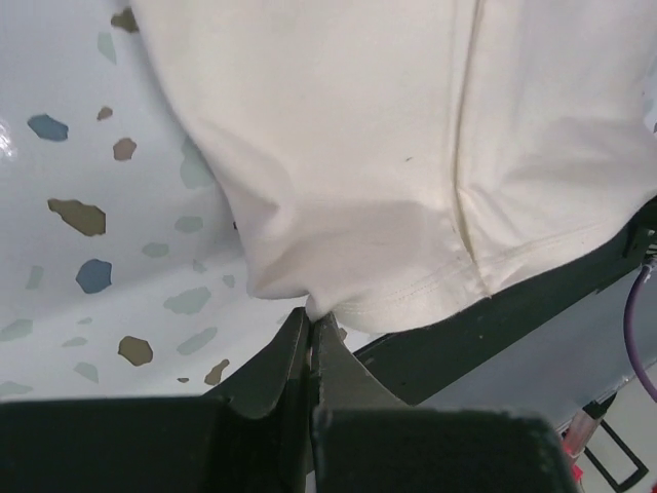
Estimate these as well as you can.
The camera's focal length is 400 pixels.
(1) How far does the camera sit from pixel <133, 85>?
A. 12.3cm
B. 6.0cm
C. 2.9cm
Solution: A
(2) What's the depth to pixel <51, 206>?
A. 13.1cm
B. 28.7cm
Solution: A
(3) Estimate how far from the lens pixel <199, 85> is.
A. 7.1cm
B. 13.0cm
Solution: B
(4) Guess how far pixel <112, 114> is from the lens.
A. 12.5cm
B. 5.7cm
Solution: A
